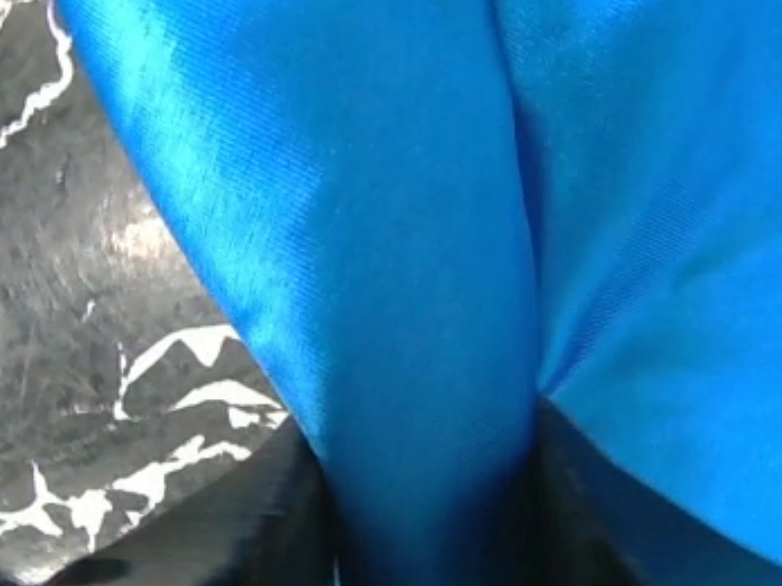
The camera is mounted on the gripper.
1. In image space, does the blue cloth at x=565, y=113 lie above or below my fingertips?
above
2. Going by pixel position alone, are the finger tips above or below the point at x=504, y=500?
above
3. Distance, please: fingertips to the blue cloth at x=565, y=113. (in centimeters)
about 5.4 cm
